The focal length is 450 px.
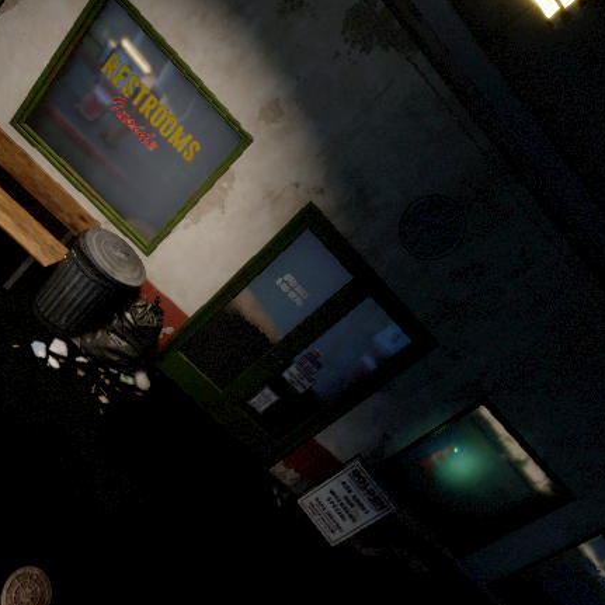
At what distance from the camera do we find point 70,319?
417cm

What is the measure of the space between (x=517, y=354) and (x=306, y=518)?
9.63ft

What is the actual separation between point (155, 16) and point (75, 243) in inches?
80.4

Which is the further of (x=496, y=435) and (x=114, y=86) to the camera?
(x=496, y=435)

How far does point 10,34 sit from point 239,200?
2442 mm

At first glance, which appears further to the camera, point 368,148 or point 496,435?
point 496,435

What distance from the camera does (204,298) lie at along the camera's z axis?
4695 millimetres

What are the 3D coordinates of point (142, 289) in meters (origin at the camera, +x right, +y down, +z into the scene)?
(-1.71, -0.12, 4.72)

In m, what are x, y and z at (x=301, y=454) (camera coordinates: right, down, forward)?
(-0.03, 1.81, 5.21)

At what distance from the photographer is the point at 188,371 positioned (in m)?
5.06

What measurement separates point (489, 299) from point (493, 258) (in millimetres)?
401

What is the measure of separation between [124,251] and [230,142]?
1420 millimetres

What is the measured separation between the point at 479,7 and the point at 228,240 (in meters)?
2.68

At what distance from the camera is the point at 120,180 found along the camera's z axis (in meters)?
4.44

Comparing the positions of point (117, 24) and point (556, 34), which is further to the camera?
point (117, 24)

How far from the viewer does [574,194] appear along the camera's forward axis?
12.9 feet

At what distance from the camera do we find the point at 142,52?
4.08 metres

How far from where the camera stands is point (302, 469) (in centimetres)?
528

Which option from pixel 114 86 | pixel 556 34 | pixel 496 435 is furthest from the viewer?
pixel 496 435

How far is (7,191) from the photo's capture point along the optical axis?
450 cm

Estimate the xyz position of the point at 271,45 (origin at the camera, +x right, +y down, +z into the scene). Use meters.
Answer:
(-0.27, -2.14, 3.94)

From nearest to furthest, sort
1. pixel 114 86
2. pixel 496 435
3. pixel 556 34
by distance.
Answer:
1. pixel 556 34
2. pixel 114 86
3. pixel 496 435

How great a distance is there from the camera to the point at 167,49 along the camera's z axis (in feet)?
13.1
